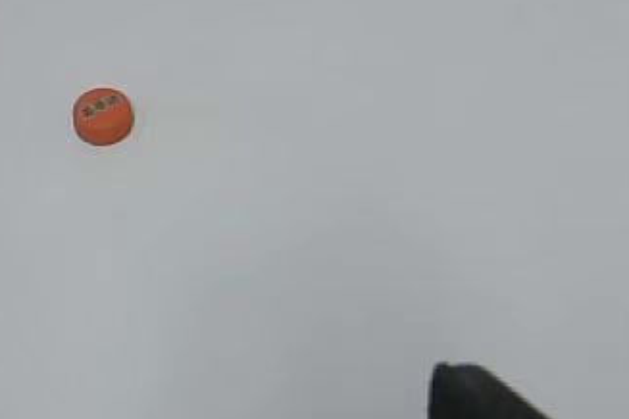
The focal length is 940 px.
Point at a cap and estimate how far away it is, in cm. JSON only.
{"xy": [102, 116], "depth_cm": 45.3}
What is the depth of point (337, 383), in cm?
37.9
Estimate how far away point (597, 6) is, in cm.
50.0
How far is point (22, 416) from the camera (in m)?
0.375
